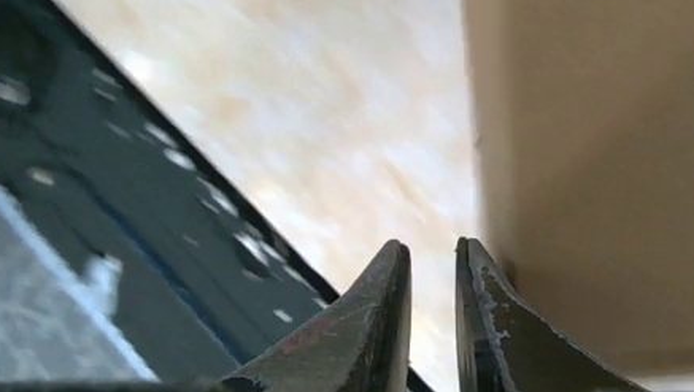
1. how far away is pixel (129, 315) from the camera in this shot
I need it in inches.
15.9
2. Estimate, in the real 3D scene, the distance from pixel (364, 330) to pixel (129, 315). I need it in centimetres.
33.6
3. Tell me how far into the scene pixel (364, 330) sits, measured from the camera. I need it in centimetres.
9.4
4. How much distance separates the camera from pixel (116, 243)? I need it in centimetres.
39.8
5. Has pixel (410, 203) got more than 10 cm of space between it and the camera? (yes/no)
yes
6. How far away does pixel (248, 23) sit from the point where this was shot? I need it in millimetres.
323
